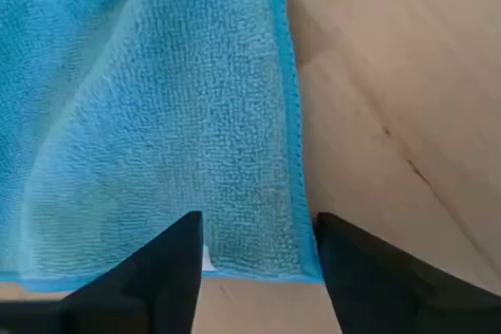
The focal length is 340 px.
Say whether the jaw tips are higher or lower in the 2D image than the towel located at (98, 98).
Lower

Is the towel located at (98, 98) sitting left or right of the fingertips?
Left

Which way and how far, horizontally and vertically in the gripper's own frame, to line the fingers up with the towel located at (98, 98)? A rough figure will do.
Left by 0.06 meters / up by 0.04 meters

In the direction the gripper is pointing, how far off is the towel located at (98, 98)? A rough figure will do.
Roughly 0.03 meters

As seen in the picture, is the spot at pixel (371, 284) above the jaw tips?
No

